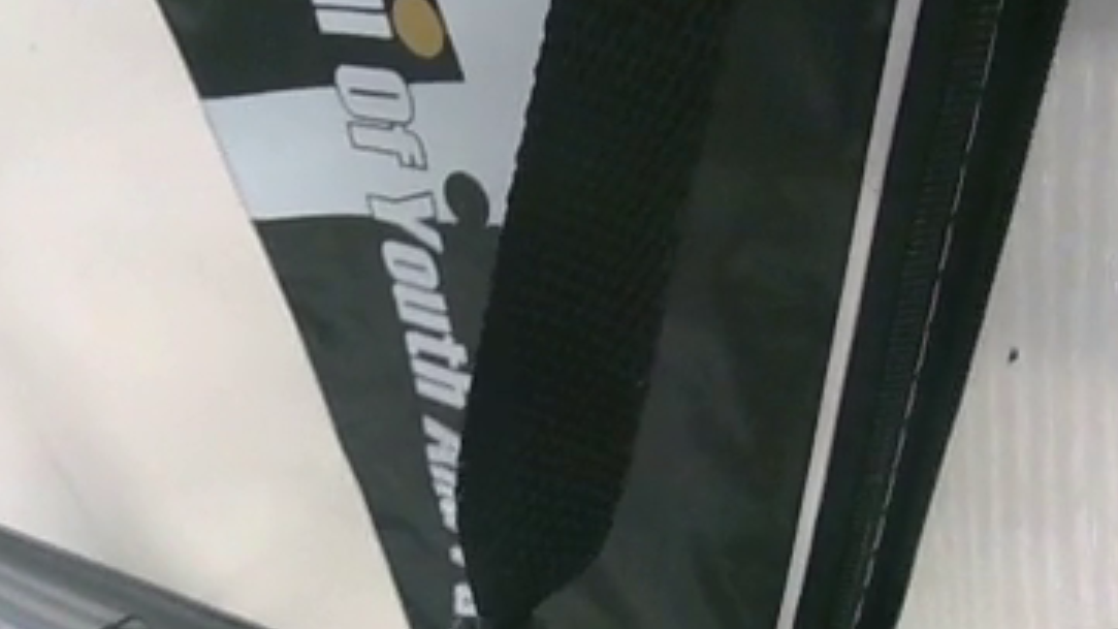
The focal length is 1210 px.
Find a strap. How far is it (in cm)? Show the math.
Pixel: (593, 140)
Endpoints: (519, 163), (685, 198)
Apparent span = √((685 − 519)² + (198 − 163)²) = 170 px
Actual span ≈ 1.6 cm
Distance from the camera = focal length × actual span ÷ apparent span = 1210 × 1.6 ÷ 170 = 11.4 cm
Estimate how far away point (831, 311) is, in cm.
18.9
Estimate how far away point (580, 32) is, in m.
0.11
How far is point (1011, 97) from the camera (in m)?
0.16
